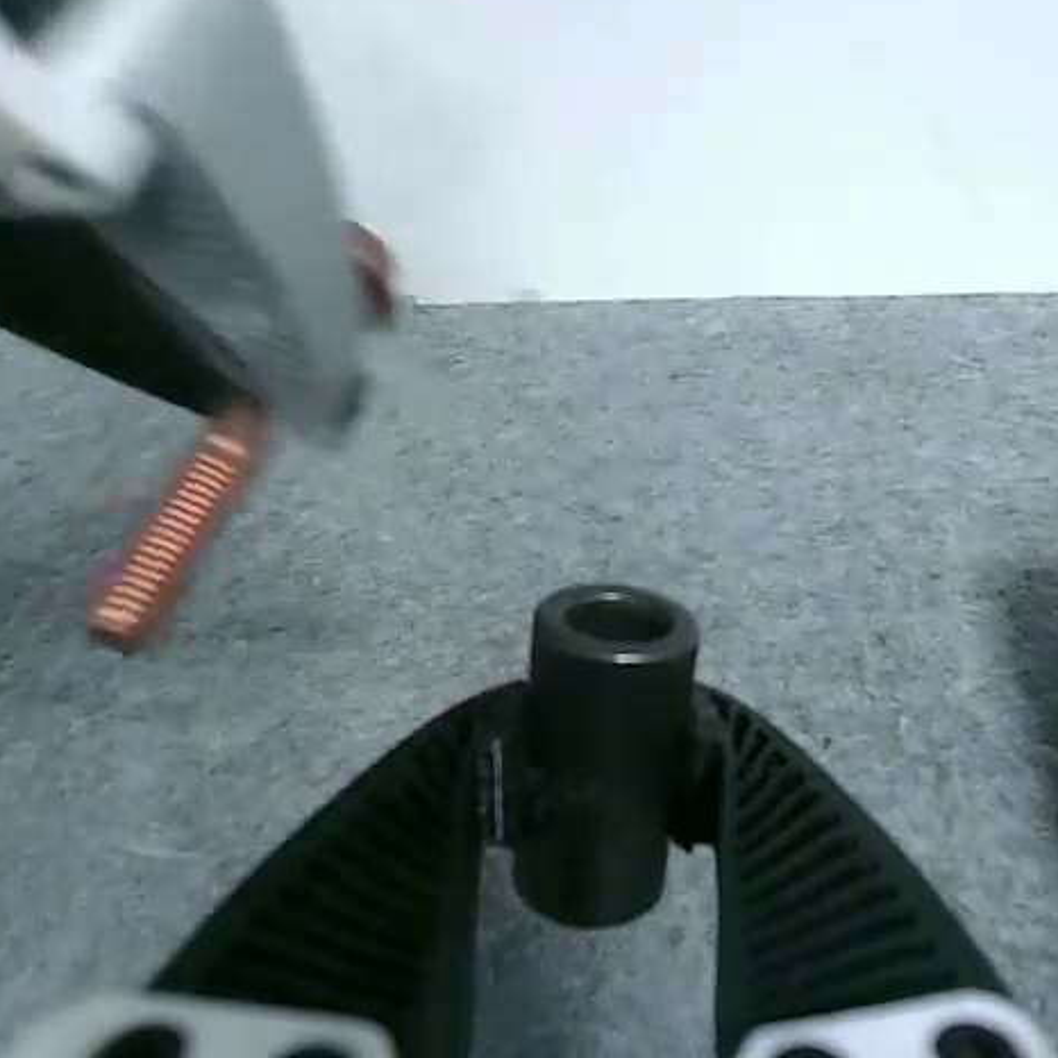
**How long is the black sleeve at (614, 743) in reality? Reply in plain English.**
It measures roughly 40 millimeters.

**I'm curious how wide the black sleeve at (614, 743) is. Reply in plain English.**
Approximately 22 millimeters.

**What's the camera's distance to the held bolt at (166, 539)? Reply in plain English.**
Looks like 129 millimeters.

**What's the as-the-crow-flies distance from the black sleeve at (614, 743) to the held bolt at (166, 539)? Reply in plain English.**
About 63 millimeters, straight-line.

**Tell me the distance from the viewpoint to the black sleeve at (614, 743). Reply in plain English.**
112 millimeters.

